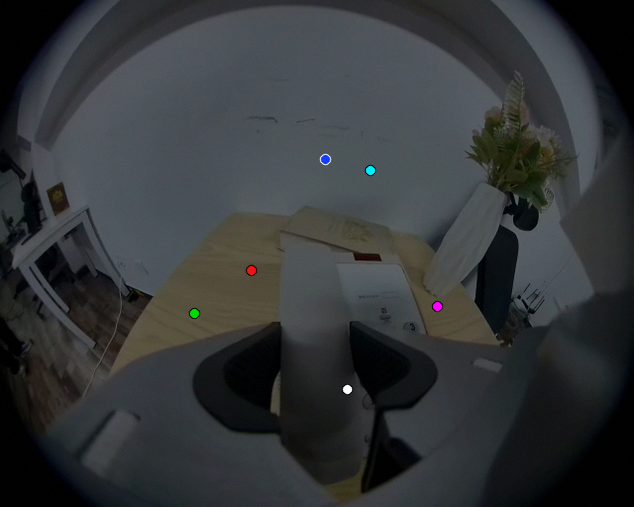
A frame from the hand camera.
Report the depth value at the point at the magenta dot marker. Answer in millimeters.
230 millimeters.
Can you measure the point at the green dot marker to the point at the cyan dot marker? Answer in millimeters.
470 millimeters.
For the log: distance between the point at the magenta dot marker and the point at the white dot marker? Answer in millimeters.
261 millimeters.
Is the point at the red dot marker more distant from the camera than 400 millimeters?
No.
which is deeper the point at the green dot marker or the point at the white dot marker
The point at the green dot marker.
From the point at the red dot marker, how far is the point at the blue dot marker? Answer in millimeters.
313 millimeters.
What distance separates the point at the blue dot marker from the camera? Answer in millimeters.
340 millimeters.
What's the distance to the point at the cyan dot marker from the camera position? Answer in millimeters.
353 millimeters.
